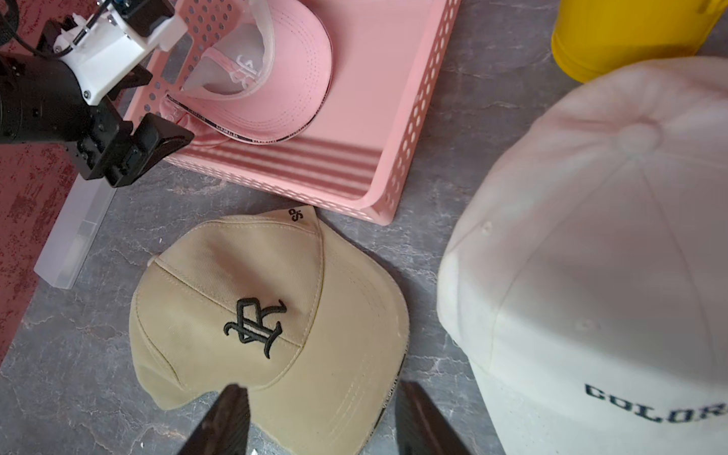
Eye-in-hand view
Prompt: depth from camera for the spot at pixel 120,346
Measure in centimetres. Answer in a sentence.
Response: In this image, the depth of the spot at pixel 120,346 is roughly 38.6 cm.

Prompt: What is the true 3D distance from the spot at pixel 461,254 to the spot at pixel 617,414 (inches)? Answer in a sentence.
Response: The Euclidean distance from the spot at pixel 461,254 to the spot at pixel 617,414 measures 4.1 in.

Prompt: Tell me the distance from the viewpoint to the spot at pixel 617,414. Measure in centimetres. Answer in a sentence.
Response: The distance between the lens and the spot at pixel 617,414 is 20.1 cm.

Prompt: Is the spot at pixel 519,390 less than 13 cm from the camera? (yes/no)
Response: no

